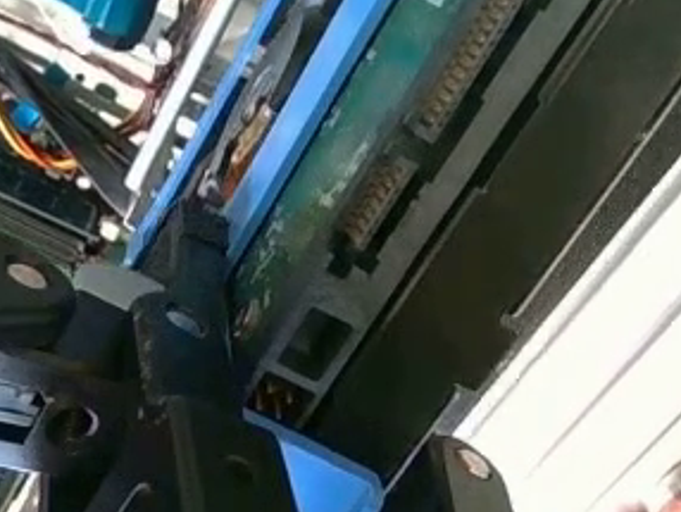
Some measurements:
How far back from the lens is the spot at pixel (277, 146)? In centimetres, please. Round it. 15 cm
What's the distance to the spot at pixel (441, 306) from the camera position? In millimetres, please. 126 mm
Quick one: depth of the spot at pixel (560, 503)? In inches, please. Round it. 19 in
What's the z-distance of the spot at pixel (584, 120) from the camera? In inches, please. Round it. 5 in
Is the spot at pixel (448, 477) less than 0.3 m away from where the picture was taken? yep
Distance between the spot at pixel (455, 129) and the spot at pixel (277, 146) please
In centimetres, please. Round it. 4 cm
